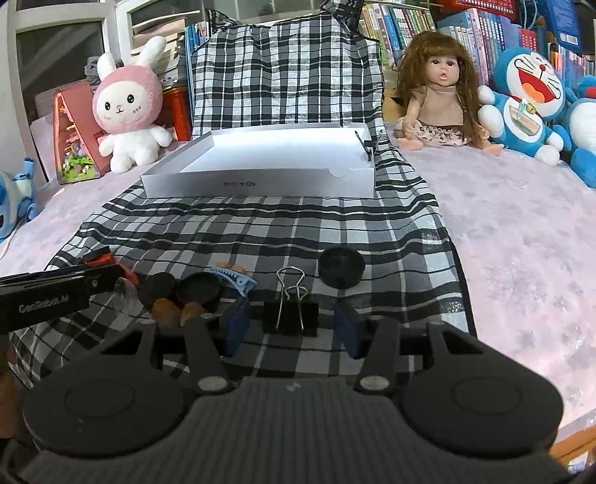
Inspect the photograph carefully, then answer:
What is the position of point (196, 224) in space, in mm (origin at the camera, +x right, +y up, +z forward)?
(-101, 13, 274)

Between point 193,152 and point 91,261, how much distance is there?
0.296 m

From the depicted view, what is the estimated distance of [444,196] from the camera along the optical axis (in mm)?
287

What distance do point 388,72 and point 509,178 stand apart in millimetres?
358

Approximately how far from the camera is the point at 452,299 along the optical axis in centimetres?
15.9

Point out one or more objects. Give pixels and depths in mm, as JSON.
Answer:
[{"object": "tabletop", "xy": [521, 242], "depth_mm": 204}]

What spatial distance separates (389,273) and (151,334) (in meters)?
0.164

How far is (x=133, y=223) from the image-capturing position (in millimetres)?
298

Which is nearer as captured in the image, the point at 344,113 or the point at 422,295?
the point at 422,295

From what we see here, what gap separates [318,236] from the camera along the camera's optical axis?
241 mm

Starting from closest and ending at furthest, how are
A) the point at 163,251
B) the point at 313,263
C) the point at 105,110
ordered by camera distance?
1. the point at 313,263
2. the point at 163,251
3. the point at 105,110

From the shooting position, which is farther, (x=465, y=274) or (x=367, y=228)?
(x=367, y=228)

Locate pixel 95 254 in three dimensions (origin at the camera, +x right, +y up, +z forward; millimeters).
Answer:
(-202, -18, 229)

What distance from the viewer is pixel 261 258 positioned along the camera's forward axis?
219mm

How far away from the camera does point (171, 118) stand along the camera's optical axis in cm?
57.9

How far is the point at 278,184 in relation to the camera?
0.989 feet

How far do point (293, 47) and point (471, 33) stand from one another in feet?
1.321

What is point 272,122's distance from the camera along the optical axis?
506 mm
